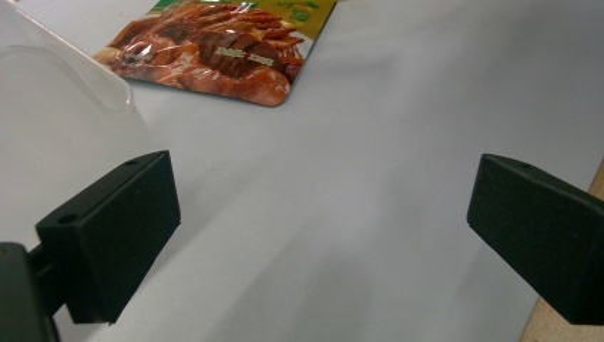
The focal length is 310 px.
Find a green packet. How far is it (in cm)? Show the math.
Pixel: (218, 47)
Endpoints: (97, 53), (308, 53)
Size in the image = 308 - 97 = 211 px
Actual size ≈ 16.7 cm
Distance from the camera = focal length × actual size / size in the image = 310 × 16.7 / 211 = 24.5 cm
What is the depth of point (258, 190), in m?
0.162
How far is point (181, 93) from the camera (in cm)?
21.2
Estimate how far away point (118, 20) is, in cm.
28.3
